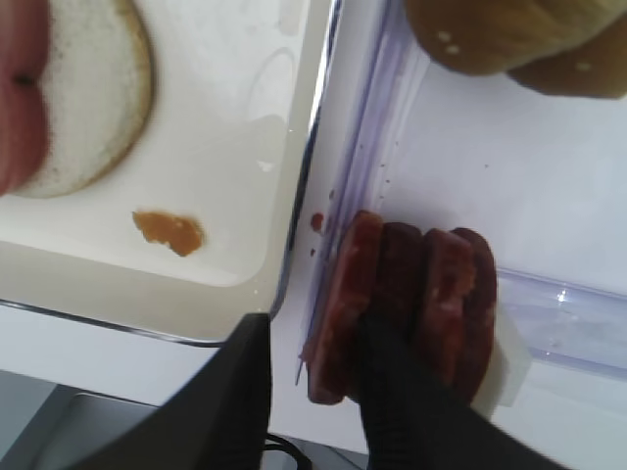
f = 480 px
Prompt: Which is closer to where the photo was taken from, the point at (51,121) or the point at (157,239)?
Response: The point at (51,121).

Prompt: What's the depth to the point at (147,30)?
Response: Approximately 15.3 centimeters.

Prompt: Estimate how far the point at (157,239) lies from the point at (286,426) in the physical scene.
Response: Approximately 10.4 centimeters.

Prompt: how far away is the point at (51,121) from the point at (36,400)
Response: Approximately 35.4 centimeters.

